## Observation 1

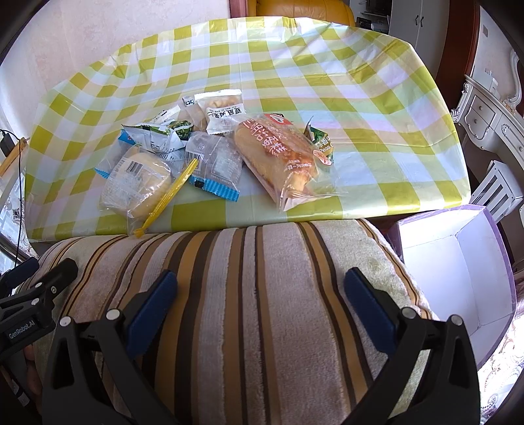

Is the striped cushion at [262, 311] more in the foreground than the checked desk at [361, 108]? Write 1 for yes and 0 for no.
1

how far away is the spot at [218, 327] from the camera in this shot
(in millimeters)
Roughly 82 mm.

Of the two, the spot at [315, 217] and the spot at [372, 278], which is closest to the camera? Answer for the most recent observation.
The spot at [372, 278].

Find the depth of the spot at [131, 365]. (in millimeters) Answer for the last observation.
Roughly 37 mm.

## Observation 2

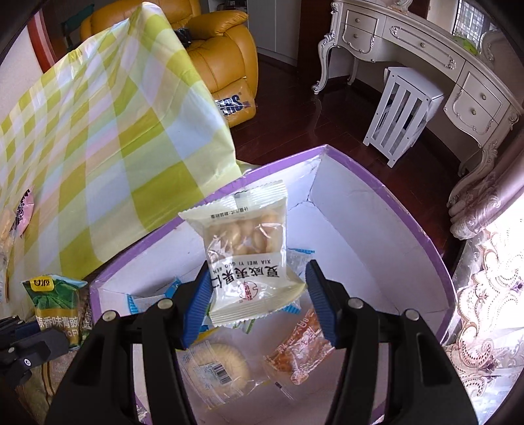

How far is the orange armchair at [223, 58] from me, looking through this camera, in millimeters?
Roughly 718 mm.

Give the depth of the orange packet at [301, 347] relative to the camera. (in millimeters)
Roughly 177 mm.

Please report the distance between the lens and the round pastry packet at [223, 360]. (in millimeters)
Roughly 179 mm.

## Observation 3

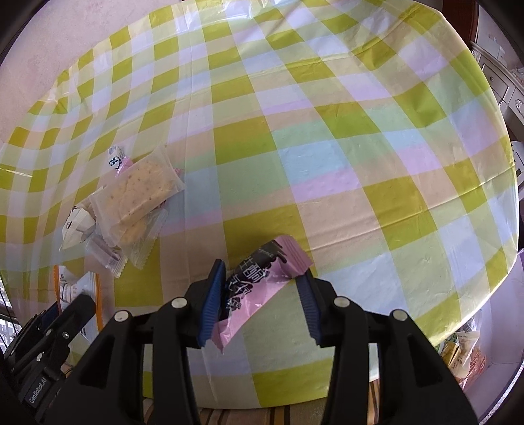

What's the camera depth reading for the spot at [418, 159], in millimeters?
Roughly 152 mm.

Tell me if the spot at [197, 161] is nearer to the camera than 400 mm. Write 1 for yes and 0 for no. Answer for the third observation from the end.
1

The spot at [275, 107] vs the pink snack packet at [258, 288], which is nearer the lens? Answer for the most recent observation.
The pink snack packet at [258, 288].

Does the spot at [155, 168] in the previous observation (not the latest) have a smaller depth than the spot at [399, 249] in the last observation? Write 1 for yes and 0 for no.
0

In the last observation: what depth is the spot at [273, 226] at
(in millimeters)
Roughly 146 mm.

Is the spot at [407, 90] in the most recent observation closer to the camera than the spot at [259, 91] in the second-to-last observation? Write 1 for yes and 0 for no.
1

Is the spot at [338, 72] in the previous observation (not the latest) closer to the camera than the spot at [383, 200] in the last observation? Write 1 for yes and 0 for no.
0

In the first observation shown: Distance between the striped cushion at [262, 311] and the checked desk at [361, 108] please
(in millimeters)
Roughly 379 mm.

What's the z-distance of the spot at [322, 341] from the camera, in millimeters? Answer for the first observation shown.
Roughly 75 mm.

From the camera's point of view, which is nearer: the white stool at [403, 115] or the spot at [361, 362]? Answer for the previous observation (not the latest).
The spot at [361, 362].

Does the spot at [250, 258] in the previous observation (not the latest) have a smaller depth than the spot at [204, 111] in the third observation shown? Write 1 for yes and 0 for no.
1

